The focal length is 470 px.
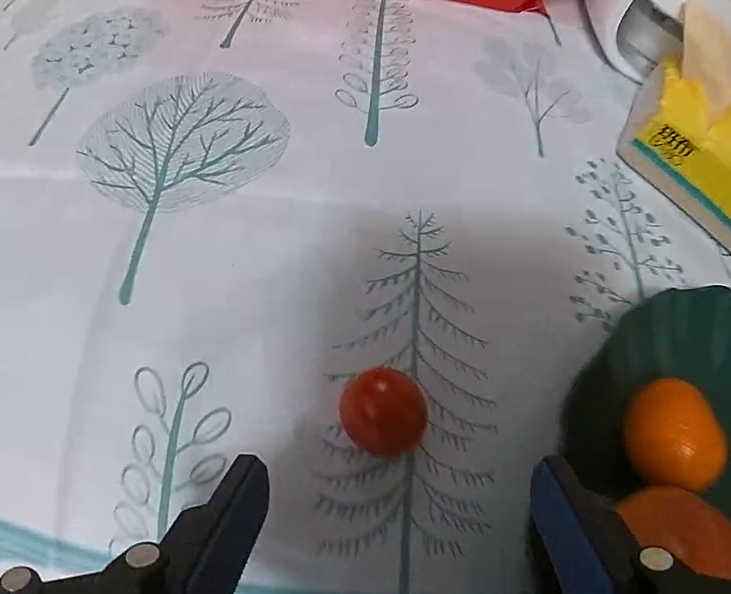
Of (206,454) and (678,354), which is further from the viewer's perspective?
(678,354)

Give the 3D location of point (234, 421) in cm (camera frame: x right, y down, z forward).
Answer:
(-4.4, 4.0, 14.7)

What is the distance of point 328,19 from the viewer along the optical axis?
250 mm

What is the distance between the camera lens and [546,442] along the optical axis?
0.16 m

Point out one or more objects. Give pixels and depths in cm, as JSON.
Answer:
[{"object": "small red tomato", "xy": [383, 410], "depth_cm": 13.4}, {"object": "green plate", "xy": [701, 323], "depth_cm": 17.5}]

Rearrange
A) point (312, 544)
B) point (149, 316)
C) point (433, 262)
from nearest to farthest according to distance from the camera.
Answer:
point (312, 544)
point (149, 316)
point (433, 262)

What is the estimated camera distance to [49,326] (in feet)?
0.48

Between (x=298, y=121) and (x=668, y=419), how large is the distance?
0.20 m

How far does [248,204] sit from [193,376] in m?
0.07

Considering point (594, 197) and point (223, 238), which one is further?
point (594, 197)

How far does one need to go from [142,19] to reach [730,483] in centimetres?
41.3

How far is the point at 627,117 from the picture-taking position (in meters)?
0.27

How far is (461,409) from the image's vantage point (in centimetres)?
16.1

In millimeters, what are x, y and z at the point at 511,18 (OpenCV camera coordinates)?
(103, -210, 292)

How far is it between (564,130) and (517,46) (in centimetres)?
8.1

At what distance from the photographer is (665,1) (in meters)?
0.21

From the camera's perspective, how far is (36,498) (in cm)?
12.1

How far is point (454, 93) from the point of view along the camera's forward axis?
0.773 feet
